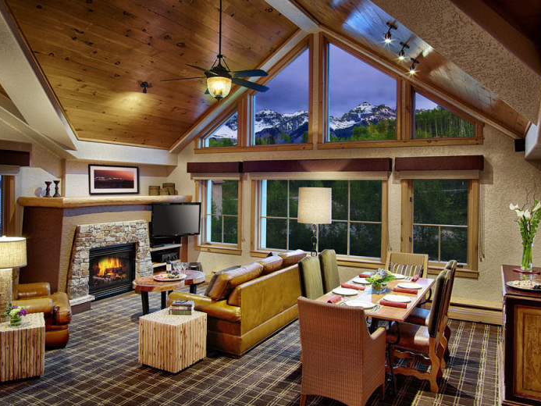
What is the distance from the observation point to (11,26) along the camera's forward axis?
407 cm

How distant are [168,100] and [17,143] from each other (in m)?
2.23

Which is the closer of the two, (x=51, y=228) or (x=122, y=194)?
(x=51, y=228)

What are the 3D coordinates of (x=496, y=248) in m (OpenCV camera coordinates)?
(3.07, 0.62, 5.86)

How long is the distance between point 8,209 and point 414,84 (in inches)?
239

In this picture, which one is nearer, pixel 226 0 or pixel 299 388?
pixel 299 388

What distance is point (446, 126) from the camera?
20.2ft

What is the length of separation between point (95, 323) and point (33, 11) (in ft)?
12.2

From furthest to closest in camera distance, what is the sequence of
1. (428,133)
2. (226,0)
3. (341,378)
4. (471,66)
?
(428,133)
(226,0)
(341,378)
(471,66)

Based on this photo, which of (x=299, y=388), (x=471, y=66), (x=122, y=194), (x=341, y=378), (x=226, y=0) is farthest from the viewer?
(x=122, y=194)

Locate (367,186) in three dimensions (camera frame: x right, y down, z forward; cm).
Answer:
(161, -27, 714)

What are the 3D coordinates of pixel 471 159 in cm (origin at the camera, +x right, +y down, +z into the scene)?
(272, -59, 585)

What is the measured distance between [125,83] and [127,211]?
2198mm

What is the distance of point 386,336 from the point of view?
12.1 ft

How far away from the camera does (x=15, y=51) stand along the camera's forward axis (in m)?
4.31

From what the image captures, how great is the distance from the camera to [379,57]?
20.7ft

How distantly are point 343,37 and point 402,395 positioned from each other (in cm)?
508

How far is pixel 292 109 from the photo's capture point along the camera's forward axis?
742 centimetres

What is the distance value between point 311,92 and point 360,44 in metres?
1.10

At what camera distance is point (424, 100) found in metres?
6.31

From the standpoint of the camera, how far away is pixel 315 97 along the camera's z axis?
23.1ft

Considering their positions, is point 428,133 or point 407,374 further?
point 428,133

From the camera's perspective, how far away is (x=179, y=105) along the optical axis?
702cm
